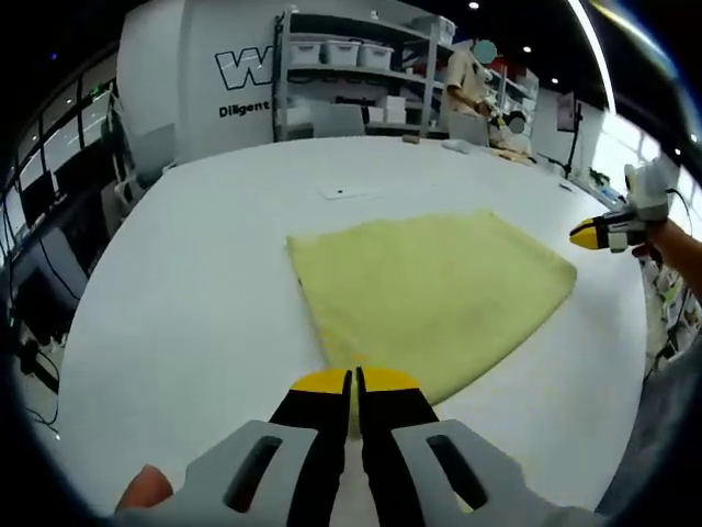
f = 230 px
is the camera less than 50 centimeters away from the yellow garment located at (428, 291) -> Yes
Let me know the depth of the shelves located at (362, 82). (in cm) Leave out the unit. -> 212.6
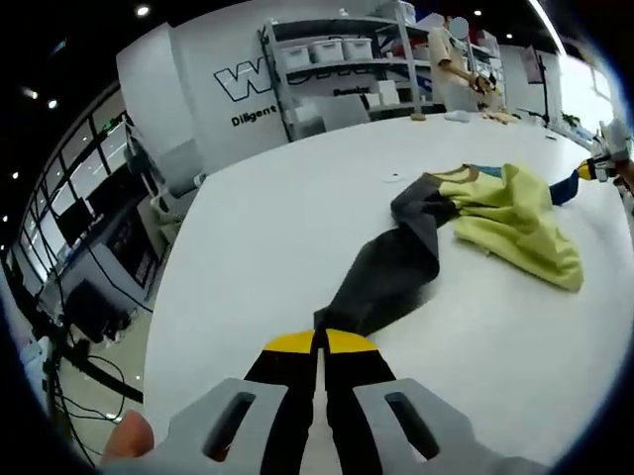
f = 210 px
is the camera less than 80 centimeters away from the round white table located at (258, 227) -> Yes
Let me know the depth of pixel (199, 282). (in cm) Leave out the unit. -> 26.7
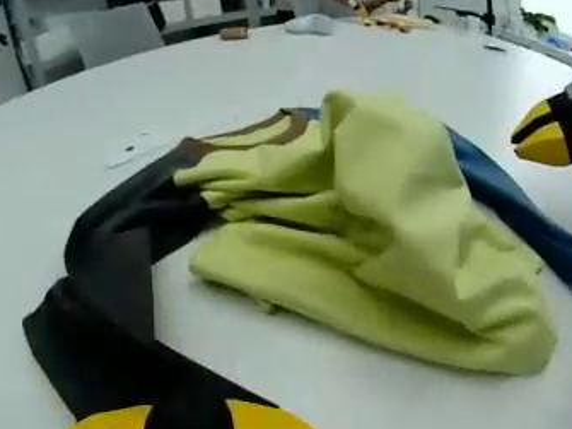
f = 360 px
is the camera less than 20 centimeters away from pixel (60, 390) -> Yes
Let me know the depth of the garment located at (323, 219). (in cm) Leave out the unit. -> 20.7
